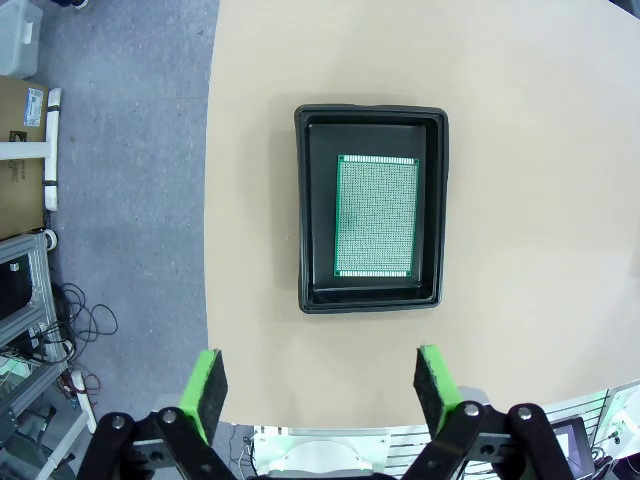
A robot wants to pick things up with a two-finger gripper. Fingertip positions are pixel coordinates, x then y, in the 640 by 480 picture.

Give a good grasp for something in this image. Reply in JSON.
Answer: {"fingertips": [[276, 218], [333, 210]]}

